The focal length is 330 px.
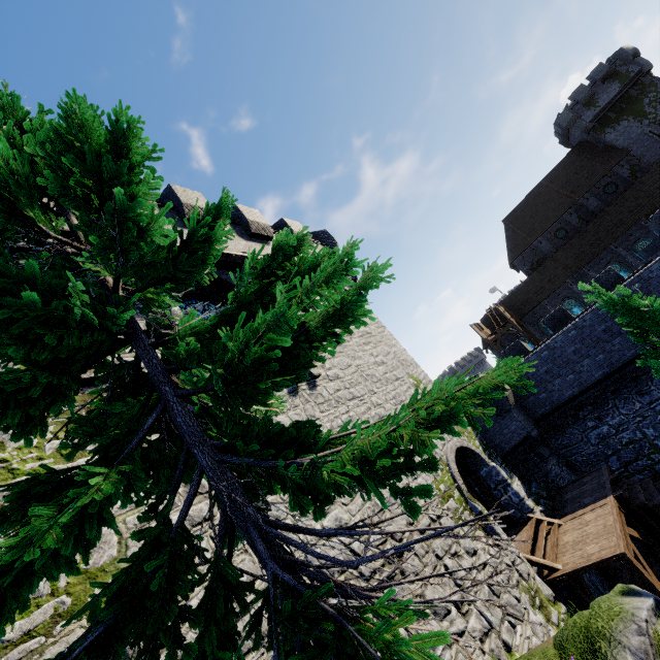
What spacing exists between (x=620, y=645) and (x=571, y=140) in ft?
175

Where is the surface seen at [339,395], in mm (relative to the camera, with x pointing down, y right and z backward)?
(2174, 325, -10953)

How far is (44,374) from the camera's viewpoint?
2959 mm

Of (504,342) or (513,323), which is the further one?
(504,342)

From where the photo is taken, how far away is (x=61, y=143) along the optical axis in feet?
9.01

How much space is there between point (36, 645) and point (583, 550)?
12974 mm

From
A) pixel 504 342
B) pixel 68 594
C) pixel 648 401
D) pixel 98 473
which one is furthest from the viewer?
pixel 504 342

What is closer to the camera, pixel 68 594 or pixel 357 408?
pixel 68 594

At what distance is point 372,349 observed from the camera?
1479 centimetres

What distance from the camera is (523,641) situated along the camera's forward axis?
734 centimetres

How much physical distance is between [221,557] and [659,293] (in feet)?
61.6

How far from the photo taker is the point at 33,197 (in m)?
3.50

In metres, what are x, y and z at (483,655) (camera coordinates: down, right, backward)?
(6.50, 3.06, -6.59)

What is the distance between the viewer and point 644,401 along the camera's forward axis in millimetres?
14711

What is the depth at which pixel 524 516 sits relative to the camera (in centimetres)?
1278

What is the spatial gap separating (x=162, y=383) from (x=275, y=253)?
69.8 inches

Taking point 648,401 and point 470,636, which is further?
point 648,401

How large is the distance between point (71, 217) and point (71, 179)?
147cm

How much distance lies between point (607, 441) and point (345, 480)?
18918 millimetres

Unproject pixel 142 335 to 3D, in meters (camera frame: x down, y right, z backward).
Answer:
(0.06, -2.05, -3.62)

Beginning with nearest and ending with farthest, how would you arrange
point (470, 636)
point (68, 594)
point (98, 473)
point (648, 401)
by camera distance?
point (98, 473) → point (68, 594) → point (470, 636) → point (648, 401)

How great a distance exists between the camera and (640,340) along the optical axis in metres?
6.78

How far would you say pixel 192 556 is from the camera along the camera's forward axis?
8.82ft
